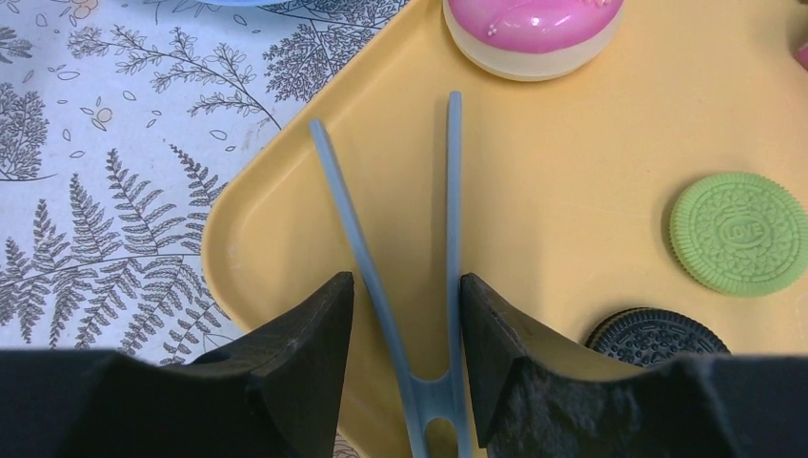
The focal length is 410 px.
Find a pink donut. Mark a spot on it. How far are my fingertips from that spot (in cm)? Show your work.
Where the fingertips would meet: at (405, 284), depth ≈ 14.9 cm
Pink donut: at (529, 38), depth ≈ 14.3 cm
Forward = object depth - fingertip depth = 14.3 - 14.9 = -0.6 cm
Right of the fingertips ≈ 4.3 cm
Down from the fingertips ≈ -8.6 cm
Total distance = √(forward² + right² + down²) = √((-0.6)² + 4.3² + (-8.6)²) = 9.6 cm
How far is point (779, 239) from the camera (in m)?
0.139
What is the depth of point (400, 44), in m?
0.175
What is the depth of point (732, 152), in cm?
15.5
